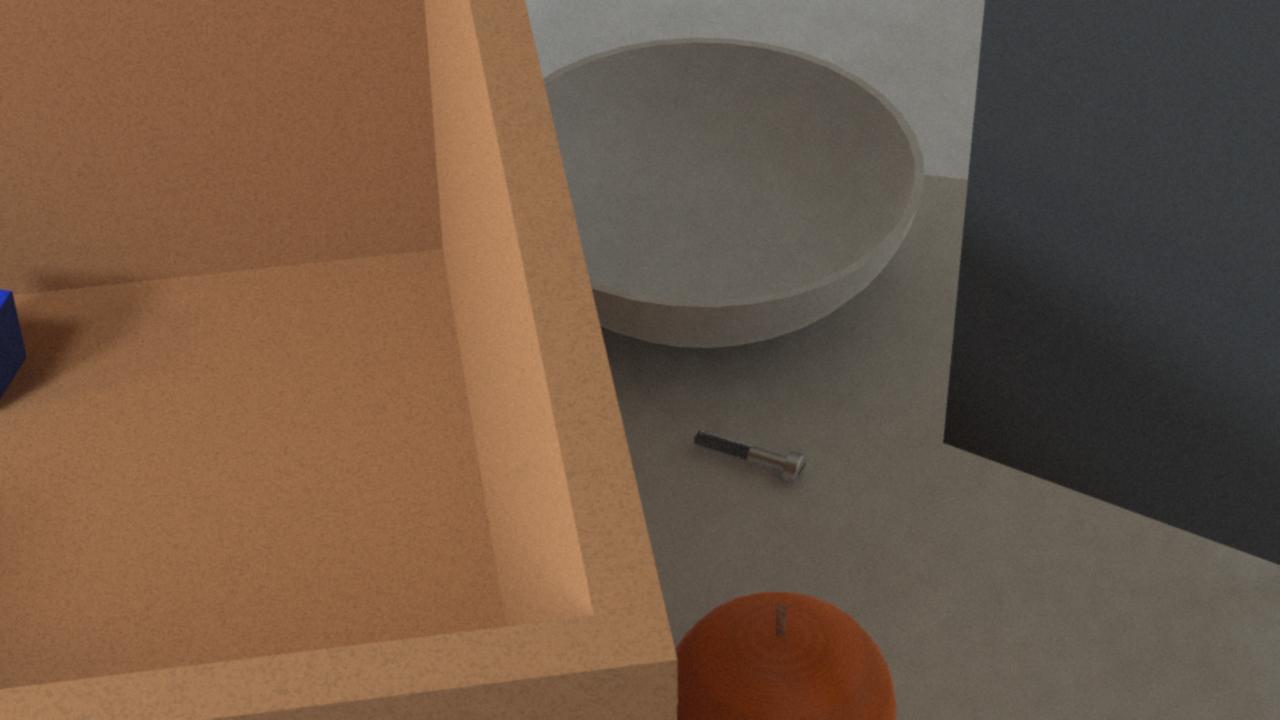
Q: Depth of the bolt near column 756, row 455 from the viewer? In millimetres, please.
A: 801 mm
Q: Which object lies further away from the lens, the bowl near column 729, row 186 or the surface at column 72, row 629?
A: The bowl near column 729, row 186
Q: Tell me whether the surface at column 575, row 586 is closer to the camera than the surface at column 662, row 573. Return a boolean.
A: True
Q: In this picture, how far from the camera is the surface at column 630, row 89? In millimetres, please.
A: 901 mm
Q: What distance separates the surface at column 537, row 8 from the camera? In millimetres, please.
A: 2283 mm
Q: depth of the surface at column 477, row 493
In millimetres, please.
A: 795 mm
Q: is the camera less than 1000 mm away from the surface at column 468, row 170
Return a boolean.
A: True
